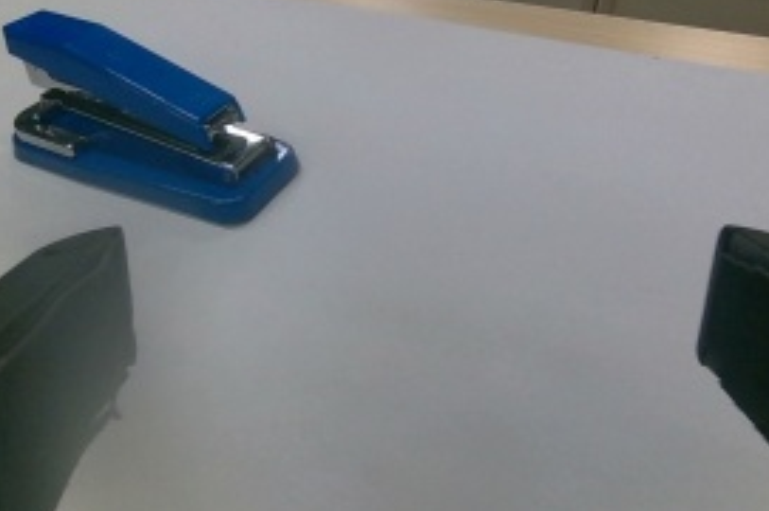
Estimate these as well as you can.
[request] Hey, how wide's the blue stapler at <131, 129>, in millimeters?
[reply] 57
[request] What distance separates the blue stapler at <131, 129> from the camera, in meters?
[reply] 0.256
